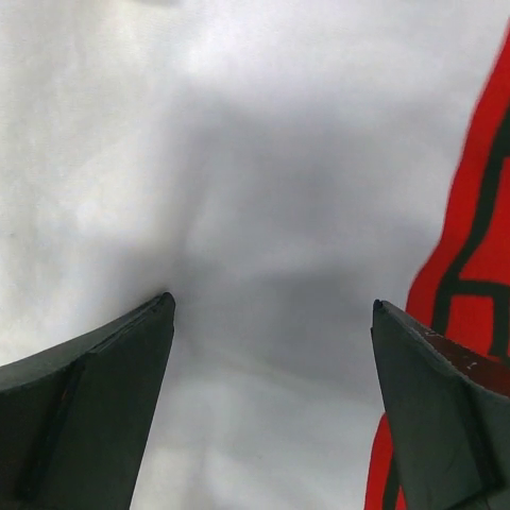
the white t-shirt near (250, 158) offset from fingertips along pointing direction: 3.2 cm
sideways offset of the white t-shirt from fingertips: left: 0.7 cm
